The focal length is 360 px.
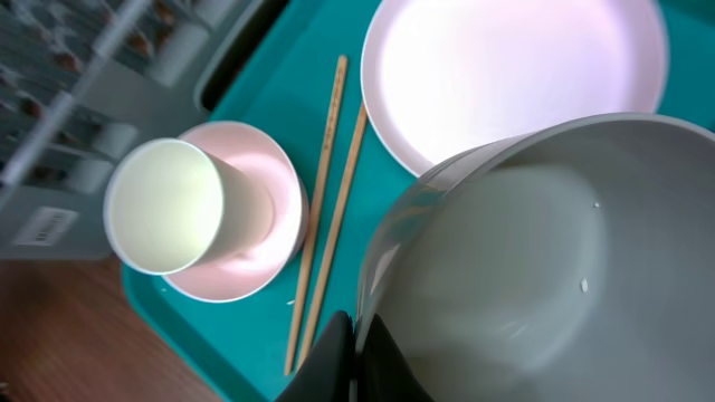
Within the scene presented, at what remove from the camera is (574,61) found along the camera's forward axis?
239 millimetres

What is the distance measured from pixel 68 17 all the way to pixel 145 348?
0.817ft

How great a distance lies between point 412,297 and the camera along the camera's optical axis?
0.430ft

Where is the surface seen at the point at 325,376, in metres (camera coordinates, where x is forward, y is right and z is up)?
(0.062, -0.005, -0.030)

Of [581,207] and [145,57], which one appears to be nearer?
[581,207]

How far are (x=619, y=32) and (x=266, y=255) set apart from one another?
28.2 centimetres

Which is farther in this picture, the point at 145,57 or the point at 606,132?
the point at 145,57

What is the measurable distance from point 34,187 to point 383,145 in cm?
22.6

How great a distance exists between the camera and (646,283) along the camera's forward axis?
0.125m

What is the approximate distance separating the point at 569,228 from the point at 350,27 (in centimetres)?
22.2

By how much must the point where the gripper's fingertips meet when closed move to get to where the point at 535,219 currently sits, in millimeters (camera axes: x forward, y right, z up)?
(37, 67, 28)

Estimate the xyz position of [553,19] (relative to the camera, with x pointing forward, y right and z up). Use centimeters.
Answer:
(24.4, 13.6, 12.3)

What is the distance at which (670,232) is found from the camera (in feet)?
0.383

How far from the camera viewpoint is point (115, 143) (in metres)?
0.249

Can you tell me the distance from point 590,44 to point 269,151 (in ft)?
0.746

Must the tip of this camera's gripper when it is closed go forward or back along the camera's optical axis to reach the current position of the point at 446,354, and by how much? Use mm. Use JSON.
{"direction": "forward", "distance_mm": 45}

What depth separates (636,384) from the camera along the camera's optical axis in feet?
0.403

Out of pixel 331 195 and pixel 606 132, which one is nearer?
pixel 606 132

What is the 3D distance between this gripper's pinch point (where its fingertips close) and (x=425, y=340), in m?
0.053

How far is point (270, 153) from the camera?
10.23 inches

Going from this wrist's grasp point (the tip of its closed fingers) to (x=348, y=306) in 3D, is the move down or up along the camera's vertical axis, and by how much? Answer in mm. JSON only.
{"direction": "down", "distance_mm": 42}

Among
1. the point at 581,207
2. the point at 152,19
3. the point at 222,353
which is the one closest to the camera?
the point at 581,207

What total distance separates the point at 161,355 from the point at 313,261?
152 mm

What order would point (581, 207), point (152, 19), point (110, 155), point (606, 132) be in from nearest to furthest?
1. point (606, 132)
2. point (581, 207)
3. point (152, 19)
4. point (110, 155)

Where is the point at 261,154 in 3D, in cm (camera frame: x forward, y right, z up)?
(26.8, -6.8, 3.3)

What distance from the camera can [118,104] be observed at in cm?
23.2

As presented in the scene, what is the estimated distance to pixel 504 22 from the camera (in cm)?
25.1
